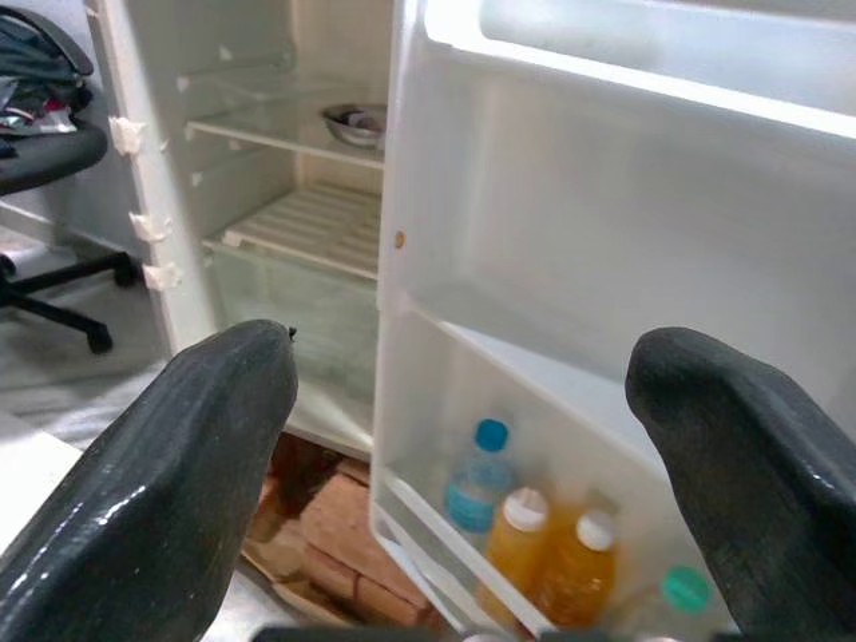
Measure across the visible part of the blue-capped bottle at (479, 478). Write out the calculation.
Actual span ≈ 6.7 cm
Edges: (455, 464), (508, 494)
Span in the image = sqrt((508 - 455)^2 + (494 - 464)^2) = 61 px
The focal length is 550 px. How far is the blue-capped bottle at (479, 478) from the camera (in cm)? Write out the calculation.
Depth = focal length * actual span / span in the image = 550 * 6.7 / 61 = 60.4 cm
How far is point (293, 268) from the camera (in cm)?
81.4
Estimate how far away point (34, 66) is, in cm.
111.9
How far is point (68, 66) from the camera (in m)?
1.166
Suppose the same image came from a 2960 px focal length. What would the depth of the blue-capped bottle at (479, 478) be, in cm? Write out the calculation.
Depth = focal length * actual span / span in the image = 2960 * 6.7 / 61 = 325.1 cm
